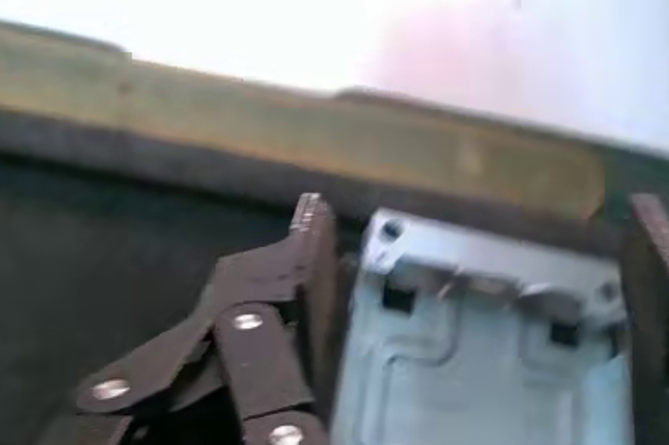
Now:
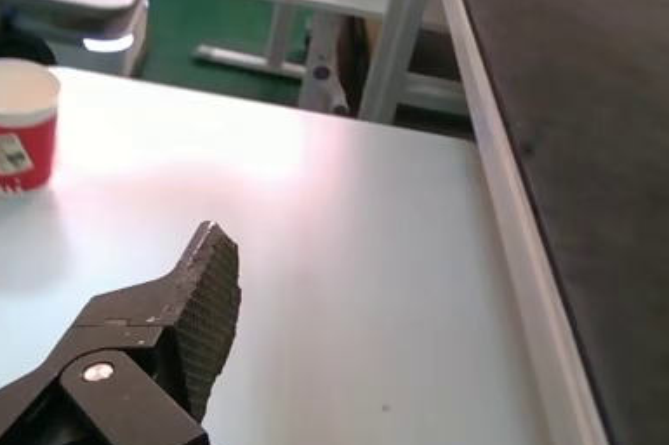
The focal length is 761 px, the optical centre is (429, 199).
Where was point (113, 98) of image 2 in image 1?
out of view
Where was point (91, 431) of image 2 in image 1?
on the gripper
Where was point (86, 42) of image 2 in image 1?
out of view
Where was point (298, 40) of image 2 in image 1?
out of view
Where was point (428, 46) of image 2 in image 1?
out of view
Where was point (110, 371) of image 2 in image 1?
on the gripper
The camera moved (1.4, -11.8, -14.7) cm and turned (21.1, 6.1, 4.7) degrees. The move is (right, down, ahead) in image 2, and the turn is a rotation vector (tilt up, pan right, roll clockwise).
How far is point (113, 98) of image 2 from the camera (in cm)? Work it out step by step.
Match in image 1: out of view, so can't triangulate
Estimated depth ≈ 84.0 cm
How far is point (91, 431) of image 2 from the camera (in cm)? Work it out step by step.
Match in image 1: it moves with the camera, so can't triangulate
Estimated depth ≈ 9.4 cm
